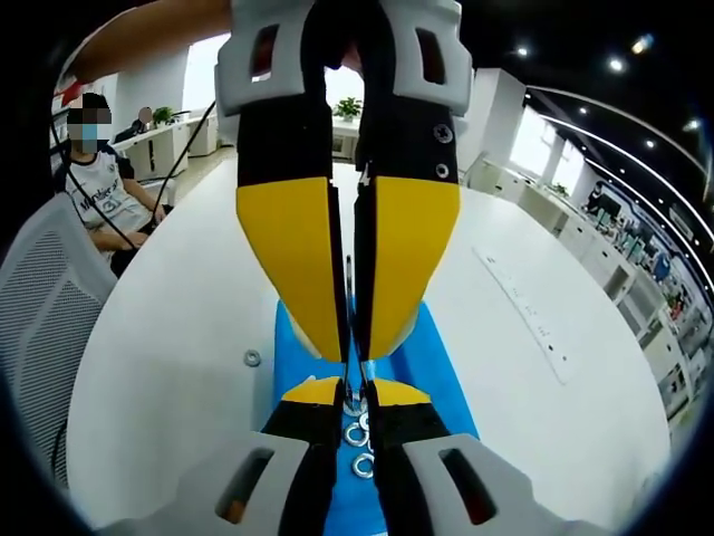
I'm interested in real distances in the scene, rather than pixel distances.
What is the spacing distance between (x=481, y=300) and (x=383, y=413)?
27.7 centimetres

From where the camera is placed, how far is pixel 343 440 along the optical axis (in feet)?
0.460

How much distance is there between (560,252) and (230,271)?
880mm

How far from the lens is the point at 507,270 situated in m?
0.378

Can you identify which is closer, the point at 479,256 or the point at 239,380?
the point at 239,380

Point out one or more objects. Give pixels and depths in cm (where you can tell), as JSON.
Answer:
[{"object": "mesh chair", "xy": [45, 324]}, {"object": "person", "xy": [95, 180]}, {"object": "container", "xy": [441, 370], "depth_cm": 15.6}, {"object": "table", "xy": [253, 357], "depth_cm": 17.9}]

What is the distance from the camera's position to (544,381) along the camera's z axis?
0.202 m

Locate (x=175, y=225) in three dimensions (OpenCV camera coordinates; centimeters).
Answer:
(-30.5, -8.0, 29.9)

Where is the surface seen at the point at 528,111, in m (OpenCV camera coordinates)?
(3.309, -3.170, 2.880)

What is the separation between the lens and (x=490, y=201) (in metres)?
0.750

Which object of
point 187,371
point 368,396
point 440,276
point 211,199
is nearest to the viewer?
point 368,396

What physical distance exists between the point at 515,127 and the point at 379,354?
5.030 meters

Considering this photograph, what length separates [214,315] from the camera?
201 millimetres

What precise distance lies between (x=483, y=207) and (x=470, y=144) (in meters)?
3.739

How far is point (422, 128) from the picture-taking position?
48 mm

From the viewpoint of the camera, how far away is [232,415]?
5.34 inches

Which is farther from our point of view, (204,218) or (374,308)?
(204,218)

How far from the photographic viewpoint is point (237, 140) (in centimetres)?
4.8
